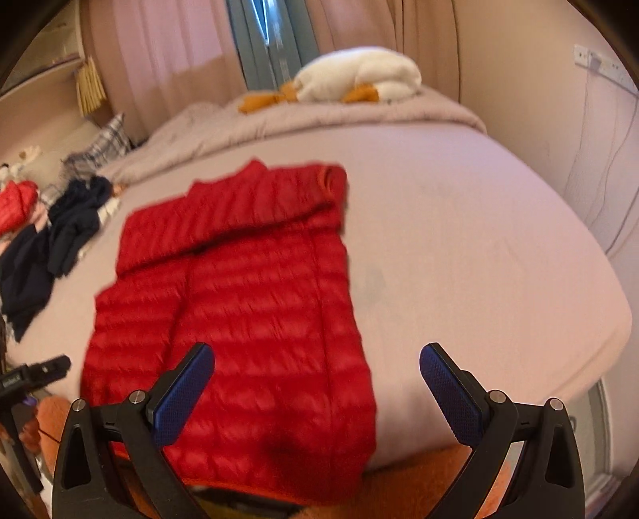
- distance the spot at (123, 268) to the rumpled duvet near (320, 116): 69.4 cm.
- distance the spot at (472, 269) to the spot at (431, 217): 11.1 cm.
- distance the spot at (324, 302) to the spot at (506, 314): 20.6 cm.
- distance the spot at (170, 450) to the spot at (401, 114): 92.7 cm.
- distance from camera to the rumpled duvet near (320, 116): 67.4 cm.
